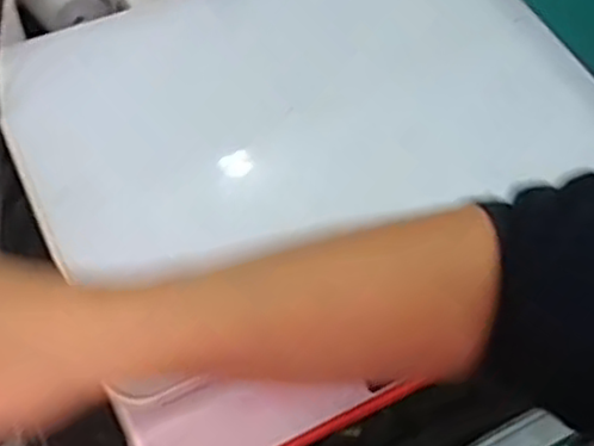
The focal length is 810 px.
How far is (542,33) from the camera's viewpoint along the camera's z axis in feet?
1.839

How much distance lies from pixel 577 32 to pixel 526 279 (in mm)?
434

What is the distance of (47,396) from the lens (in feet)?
0.885

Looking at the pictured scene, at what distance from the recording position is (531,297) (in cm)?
35.4

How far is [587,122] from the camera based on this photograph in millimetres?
528

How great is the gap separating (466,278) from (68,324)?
0.163m

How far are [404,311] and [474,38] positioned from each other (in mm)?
284

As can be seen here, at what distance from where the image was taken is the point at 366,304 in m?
0.331

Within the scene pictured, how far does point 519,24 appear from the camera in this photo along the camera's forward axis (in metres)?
0.561

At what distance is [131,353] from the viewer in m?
0.283

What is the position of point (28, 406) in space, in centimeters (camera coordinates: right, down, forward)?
(-8.7, 5.9, 26.7)

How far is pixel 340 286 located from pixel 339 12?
30.4 centimetres

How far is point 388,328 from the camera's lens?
339mm

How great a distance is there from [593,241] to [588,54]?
1.421 feet

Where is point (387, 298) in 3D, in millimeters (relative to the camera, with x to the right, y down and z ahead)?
(36, 30, 332)

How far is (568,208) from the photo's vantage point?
35.0 centimetres

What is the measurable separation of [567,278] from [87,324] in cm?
19.4

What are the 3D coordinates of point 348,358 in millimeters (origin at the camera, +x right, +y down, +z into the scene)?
(21, 55, 341)
